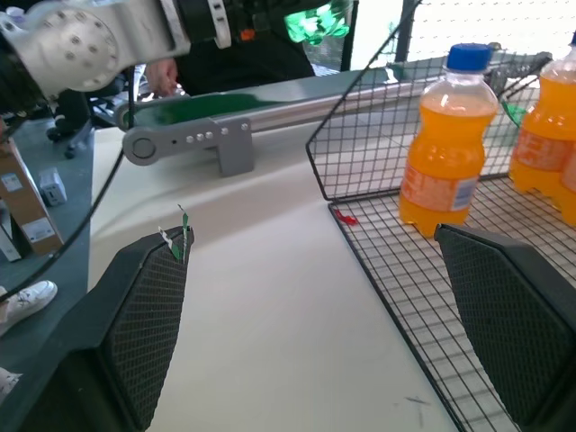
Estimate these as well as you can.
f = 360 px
Would you say the point at column 137, row 21 or the point at column 164, row 307 is farther from the camera? Answer in a sentence.
=> I think the point at column 137, row 21.
Could you check if the point at column 550, row 146 is closer to the camera than 70cm? Return a boolean.
=> True
Q: distance between the point at column 512, row 251 and the point at column 427, row 249? Tell me briefly.
=> Somewhere around 24.9cm.
For this image, determine the depth of the point at column 427, row 249. Tell me briefly.
=> Estimated at 30.9cm.
Which of the point at column 373, row 189 and the point at column 134, row 361 is at the greater distance from the camera? Answer in a sentence.
=> That would be the point at column 373, row 189.
Give me the depth of the point at column 512, row 251. Answer in a sentence.
=> The depth is 7.3cm.
